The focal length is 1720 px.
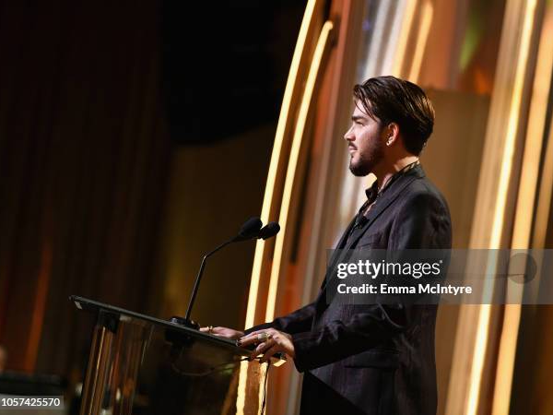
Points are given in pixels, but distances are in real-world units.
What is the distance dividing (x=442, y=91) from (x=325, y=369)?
1912 millimetres

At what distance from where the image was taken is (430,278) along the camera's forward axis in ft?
12.6

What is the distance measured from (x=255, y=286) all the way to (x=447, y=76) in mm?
1223

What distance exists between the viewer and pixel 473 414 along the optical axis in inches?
185

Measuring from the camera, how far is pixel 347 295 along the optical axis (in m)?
3.94

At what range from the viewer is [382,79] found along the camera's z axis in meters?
4.20

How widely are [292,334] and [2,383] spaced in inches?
37.8

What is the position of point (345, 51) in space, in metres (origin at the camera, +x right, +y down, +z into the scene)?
(0.28, -0.63, 6.98)

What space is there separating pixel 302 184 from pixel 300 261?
90cm

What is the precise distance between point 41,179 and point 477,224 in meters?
7.36

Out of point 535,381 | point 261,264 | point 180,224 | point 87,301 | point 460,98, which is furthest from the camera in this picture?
point 180,224

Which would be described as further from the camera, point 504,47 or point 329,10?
point 329,10

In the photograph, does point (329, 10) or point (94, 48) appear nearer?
point (329, 10)

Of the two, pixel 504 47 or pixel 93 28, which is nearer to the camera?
pixel 504 47

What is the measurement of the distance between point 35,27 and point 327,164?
5.57 meters

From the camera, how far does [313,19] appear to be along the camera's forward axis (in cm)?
693

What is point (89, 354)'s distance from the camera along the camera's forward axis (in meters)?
3.78

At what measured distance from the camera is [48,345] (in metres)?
11.7

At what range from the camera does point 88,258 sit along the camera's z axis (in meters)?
11.9

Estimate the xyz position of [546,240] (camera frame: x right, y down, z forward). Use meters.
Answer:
(0.71, 0.09, 4.57)

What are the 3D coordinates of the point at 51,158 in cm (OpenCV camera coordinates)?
(-158, -34, 1205)

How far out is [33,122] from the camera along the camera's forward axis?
1212cm

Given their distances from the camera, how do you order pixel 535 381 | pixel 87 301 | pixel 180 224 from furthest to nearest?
1. pixel 180 224
2. pixel 535 381
3. pixel 87 301
